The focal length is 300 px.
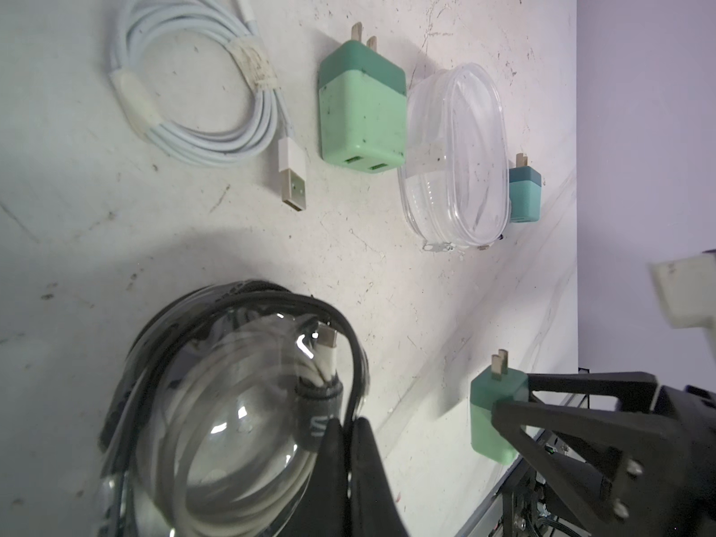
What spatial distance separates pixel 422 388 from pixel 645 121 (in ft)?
2.05

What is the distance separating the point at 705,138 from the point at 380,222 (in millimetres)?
622

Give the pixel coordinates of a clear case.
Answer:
(453,158)

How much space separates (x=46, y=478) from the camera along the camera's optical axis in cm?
8.4

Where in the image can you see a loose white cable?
[189,93]

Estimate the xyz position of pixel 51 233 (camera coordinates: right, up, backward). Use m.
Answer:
(-0.088, 0.009, -0.084)

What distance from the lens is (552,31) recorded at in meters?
0.43

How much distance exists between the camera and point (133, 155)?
9.7cm

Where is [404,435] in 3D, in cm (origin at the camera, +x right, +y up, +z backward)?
(3.0, -10.1, -19.9)

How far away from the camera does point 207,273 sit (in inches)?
4.47

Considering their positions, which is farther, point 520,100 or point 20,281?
point 520,100

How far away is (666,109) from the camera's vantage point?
19.87 inches

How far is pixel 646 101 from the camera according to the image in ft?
1.71

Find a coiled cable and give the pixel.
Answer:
[216,419]

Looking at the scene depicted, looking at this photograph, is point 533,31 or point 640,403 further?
point 533,31

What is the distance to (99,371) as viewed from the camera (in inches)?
3.62

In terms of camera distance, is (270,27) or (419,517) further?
(419,517)

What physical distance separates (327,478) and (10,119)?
11.9cm

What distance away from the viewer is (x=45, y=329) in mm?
83

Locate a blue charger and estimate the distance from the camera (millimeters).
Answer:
(524, 195), 290 millimeters

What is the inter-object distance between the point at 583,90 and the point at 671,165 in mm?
195
